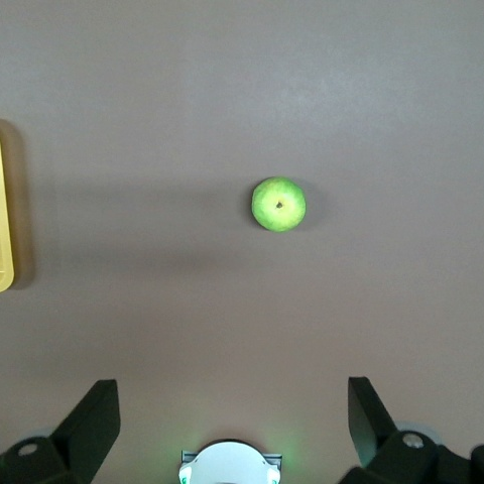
how to center the jaws on the apple? left or right, up or down, how much
a: left: 1.6 in, up: 2.8 in
b: right: 1.6 in, up: 2.8 in
c: right: 1.6 in, down: 2.8 in
d: left: 1.6 in, down: 2.8 in
Answer:
b: right: 1.6 in, up: 2.8 in
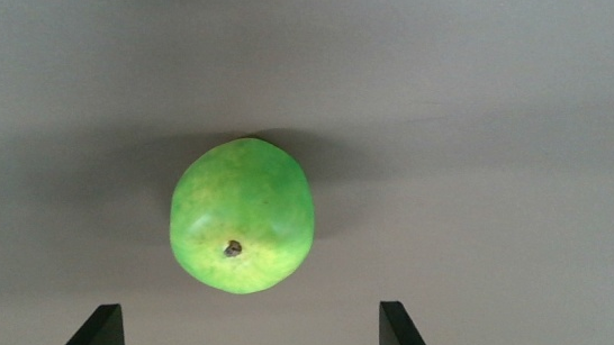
how to center the jaws on the apple? left or right, up or down, how much
a: left: 0.3 in, down: 0.9 in
b: left: 0.3 in, up: 0.9 in
Answer:
b: left: 0.3 in, up: 0.9 in
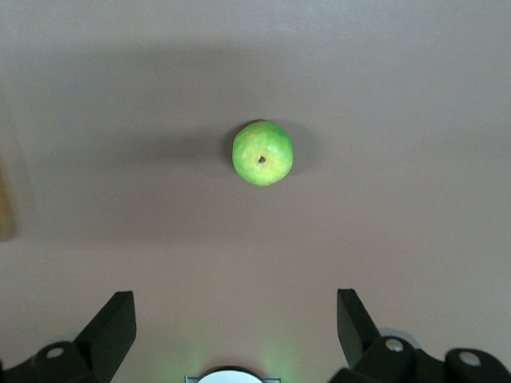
how to center the jaws on the apple? left or right, up or down, how much
a: right: 0.7 in, up: 2.1 in
b: right: 0.7 in, down: 2.1 in
Answer:
a: right: 0.7 in, up: 2.1 in
